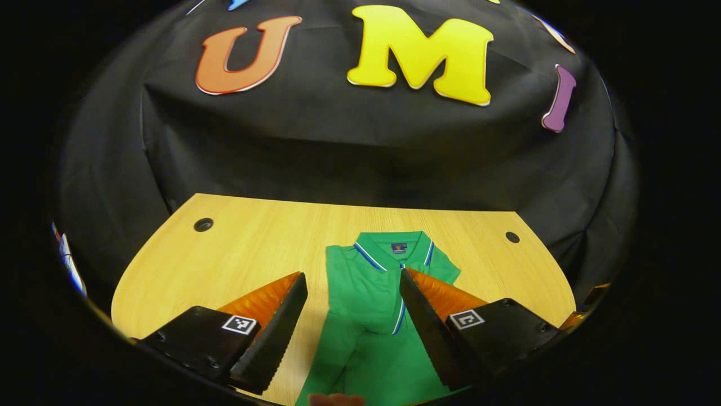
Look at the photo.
**Check which of the green polo shirt located at (x=369, y=316) and the wooden table located at (x=248, y=254) is farther from the camera.**
The wooden table

**Which is the more faraway one, pixel (x=424, y=315) or pixel (x=399, y=310)?**
Pixel (x=399, y=310)

**How far off is pixel (x=395, y=212) from whoever took this picture (centimetres)? Roughly is fine.**
Approximately 43 centimetres

**What depth would a depth sensor at the camera report for pixel (x=221, y=279) (centimetres)? Roughly is fine.**
Approximately 23 centimetres

**Between pixel (x=324, y=283) and pixel (x=294, y=292), which is nearer the lens?**
Pixel (x=294, y=292)

